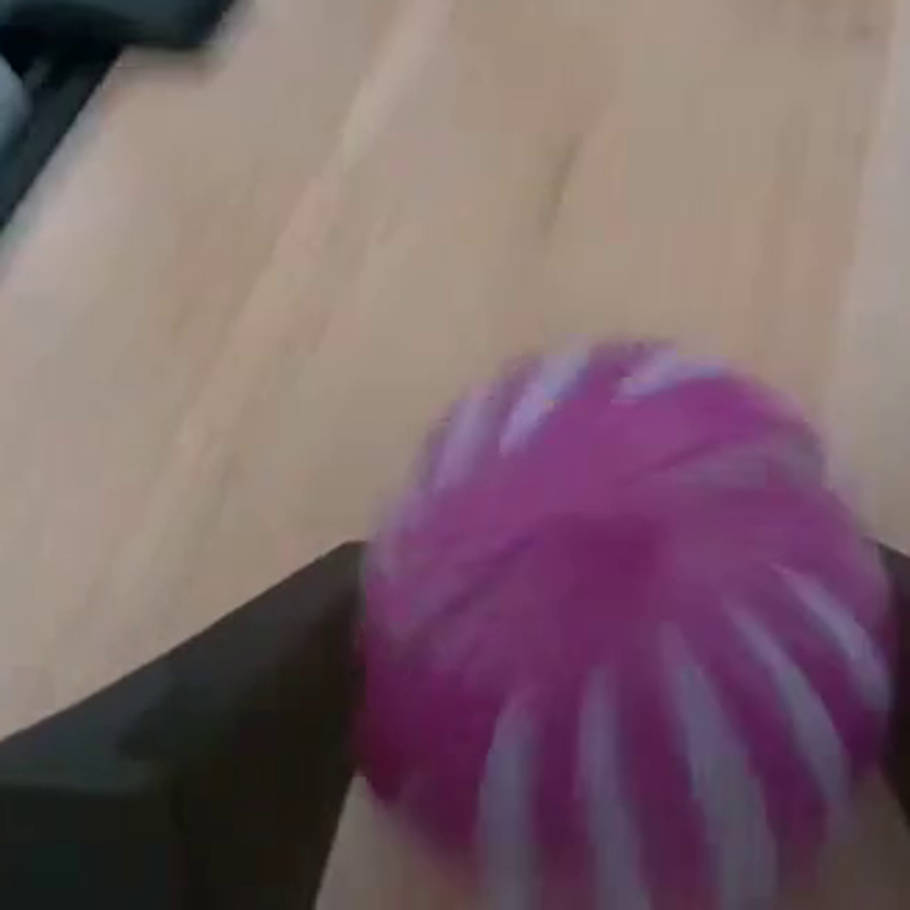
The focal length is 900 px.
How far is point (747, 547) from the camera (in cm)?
8.7
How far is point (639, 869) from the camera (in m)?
0.08
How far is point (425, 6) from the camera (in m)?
0.18
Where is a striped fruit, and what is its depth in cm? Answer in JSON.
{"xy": [633, 636], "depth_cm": 8.4}
